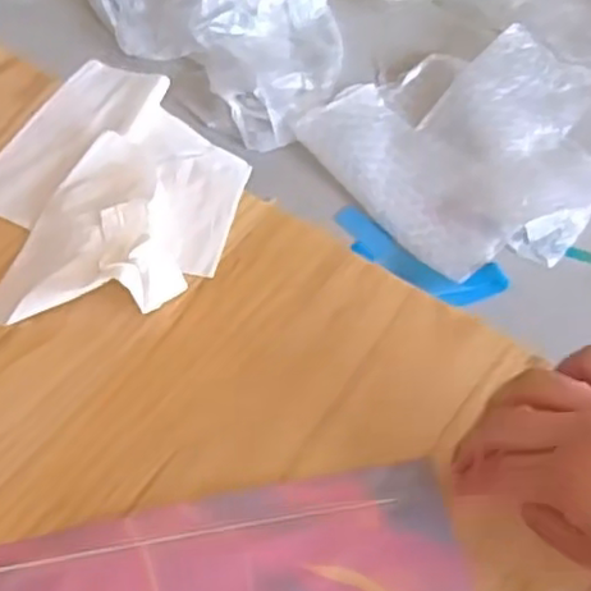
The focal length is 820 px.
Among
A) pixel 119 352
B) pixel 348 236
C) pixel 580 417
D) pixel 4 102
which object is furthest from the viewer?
pixel 348 236

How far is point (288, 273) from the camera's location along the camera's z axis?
549 millimetres

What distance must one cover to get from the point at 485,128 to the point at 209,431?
2.909ft

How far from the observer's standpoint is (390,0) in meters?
1.425

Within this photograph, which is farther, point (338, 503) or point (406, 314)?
point (406, 314)

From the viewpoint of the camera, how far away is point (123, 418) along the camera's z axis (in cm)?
49.0

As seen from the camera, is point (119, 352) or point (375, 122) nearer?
point (119, 352)

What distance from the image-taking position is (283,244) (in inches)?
22.15

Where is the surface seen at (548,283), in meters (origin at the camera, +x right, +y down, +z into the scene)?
(0.357, -0.016, 1.165)

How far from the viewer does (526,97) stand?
1.299 meters

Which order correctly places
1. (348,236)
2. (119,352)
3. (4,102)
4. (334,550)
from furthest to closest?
(348,236) > (4,102) > (119,352) > (334,550)

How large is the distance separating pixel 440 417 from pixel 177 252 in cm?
20.3

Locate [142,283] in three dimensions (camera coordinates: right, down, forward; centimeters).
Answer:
(-9.5, -0.7, 51.3)

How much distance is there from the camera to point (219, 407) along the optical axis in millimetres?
497

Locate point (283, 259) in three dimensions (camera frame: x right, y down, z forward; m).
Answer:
(-0.008, -0.024, 0.556)

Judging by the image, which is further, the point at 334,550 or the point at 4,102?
the point at 4,102

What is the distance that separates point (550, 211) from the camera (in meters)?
1.153

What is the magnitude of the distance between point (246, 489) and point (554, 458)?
171mm

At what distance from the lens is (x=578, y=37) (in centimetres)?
137.0

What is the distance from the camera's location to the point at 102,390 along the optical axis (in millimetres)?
498

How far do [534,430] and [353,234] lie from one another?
0.789 metres

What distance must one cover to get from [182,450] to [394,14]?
3.651ft

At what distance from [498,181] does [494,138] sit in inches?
2.77
